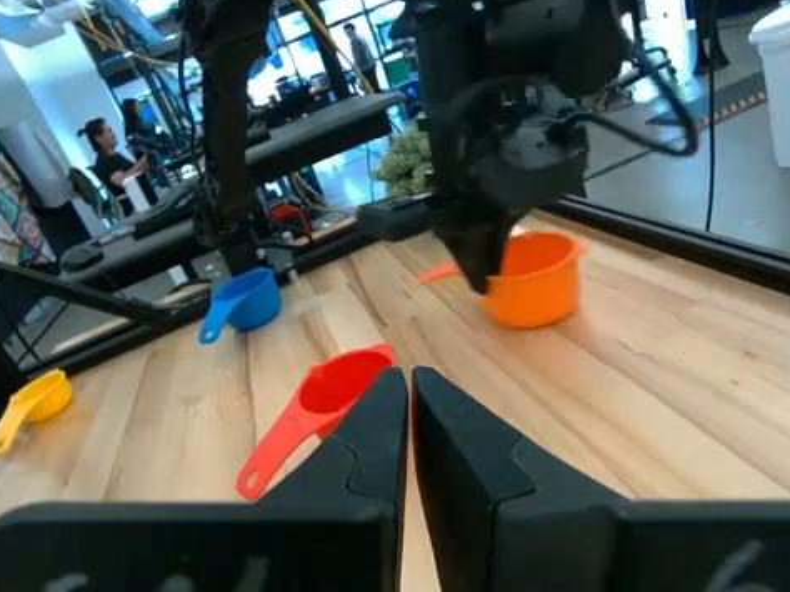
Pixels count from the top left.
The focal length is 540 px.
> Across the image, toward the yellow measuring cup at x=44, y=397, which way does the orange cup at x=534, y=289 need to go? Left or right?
left
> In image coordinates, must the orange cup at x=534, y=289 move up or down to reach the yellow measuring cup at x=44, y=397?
down
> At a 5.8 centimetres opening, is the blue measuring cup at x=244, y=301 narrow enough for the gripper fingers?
no
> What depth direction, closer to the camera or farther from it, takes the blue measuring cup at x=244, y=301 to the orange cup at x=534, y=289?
closer
